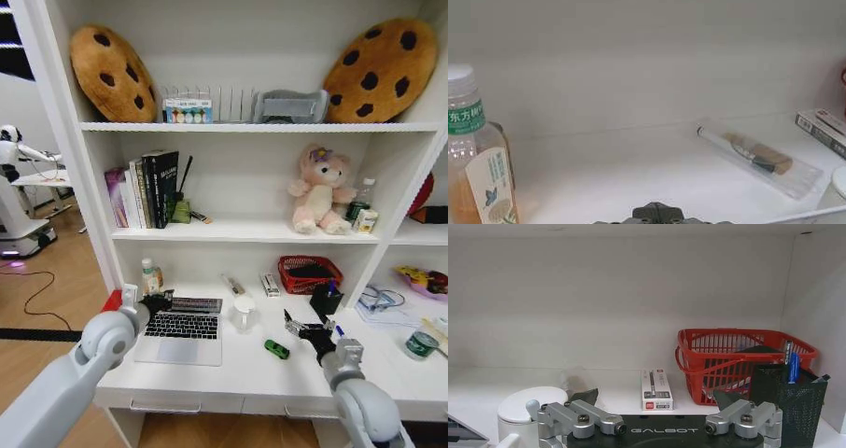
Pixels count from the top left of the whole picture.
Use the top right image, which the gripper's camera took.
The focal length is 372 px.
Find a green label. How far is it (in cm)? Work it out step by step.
Pixel: (461, 119)
Edge pixels: (459, 108), (463, 134)
Apparent size = √((463 - 459)² + (134 - 108)²) = 26 px
Physical size ≈ 2.3 cm
Distance = focal length · physical size / apparent size = 372 · 2.3 / 26 = 32.9 cm
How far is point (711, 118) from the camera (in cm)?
63.6
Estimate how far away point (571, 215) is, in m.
0.434
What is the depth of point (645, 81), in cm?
56.9
